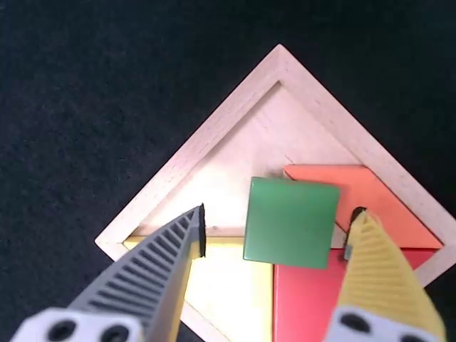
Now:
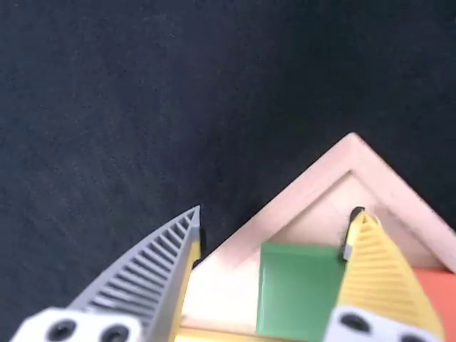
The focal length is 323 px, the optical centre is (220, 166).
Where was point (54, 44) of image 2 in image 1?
out of view
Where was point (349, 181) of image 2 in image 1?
[279, 91]
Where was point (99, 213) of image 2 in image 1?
[51, 138]
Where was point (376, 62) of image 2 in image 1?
out of view
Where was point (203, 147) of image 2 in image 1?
[142, 67]
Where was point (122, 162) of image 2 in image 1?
[65, 86]
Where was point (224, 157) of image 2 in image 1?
[164, 75]
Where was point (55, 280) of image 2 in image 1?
[21, 202]
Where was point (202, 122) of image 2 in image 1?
[139, 40]
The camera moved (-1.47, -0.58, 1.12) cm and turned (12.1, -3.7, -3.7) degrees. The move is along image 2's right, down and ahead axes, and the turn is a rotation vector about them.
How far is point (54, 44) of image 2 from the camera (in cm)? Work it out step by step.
Match in image 1: out of view, so can't triangulate
Depth ≈ 14.4 cm
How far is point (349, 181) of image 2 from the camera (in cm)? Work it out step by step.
Match in image 1: (279, 91)
Lens distortion: small
Corrected for the turn = (279, 91) rotated by (-12.1, 3.7, 3.7) degrees = (302, 164)
Parallax in x = 302 − 349 = -47 px
Pixels from centre = 302 − 220 = 82 px
Depth = (focal length × move right − pixels from centre × move ahead) ÷ parallax = (323 × (-1.47) − 82 × 1.12) ÷ (-47) = (-474.81 − 91.84) ÷ (-47) = -566.65 ÷ (-47) = 12.1 cm
